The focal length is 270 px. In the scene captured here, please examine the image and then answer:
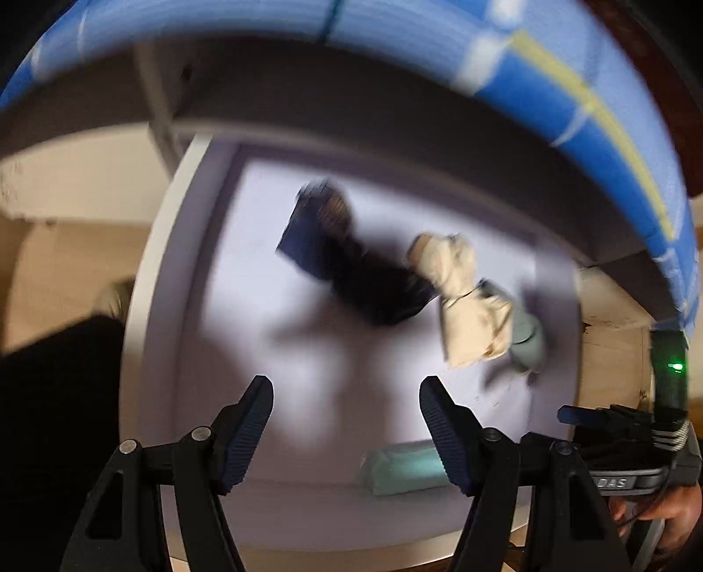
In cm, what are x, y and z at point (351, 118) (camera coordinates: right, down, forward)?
(0.3, -14.8, 17.9)

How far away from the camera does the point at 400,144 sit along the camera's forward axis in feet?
0.605

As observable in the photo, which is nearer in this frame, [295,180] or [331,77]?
[331,77]

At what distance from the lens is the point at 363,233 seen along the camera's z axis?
0.850 feet

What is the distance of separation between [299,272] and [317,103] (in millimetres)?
153

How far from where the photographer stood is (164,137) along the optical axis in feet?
0.475

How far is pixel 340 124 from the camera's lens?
0.572 ft

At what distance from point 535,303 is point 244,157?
0.405 metres

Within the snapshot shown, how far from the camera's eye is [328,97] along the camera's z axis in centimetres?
17.9

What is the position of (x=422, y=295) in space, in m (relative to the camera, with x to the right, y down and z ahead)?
(0.063, -0.006, 0.218)

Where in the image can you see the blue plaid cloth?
[571, 110]

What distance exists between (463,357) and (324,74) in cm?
30.5

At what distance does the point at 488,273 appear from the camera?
0.289m

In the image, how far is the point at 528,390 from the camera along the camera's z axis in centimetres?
27.5

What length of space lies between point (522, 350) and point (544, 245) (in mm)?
156

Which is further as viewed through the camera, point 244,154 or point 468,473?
point 244,154

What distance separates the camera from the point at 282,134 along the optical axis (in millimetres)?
161

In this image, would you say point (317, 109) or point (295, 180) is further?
point (295, 180)
